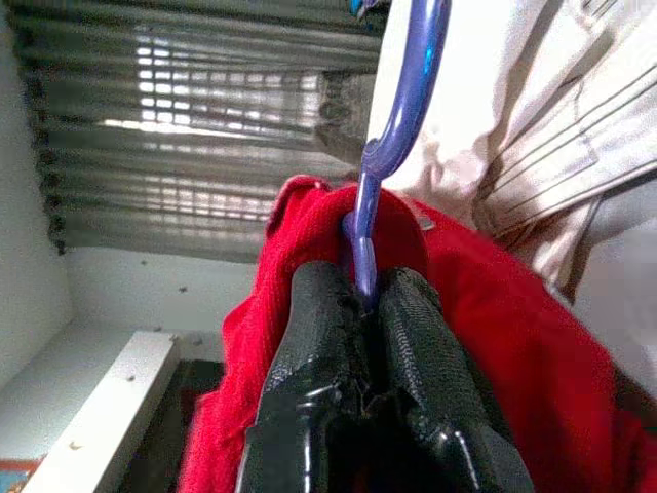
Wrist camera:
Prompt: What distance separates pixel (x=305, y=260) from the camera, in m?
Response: Roughly 0.10 metres from the viewpoint.

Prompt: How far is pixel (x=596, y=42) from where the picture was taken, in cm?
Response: Maybe 17 centimetres.

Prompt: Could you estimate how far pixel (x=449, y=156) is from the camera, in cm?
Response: About 25 centimetres from the camera.

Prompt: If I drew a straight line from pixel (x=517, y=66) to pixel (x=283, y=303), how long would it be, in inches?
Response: Looks like 7 inches.

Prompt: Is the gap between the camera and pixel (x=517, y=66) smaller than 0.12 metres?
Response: No.

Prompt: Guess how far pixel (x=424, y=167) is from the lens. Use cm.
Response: The depth is 27 centimetres.

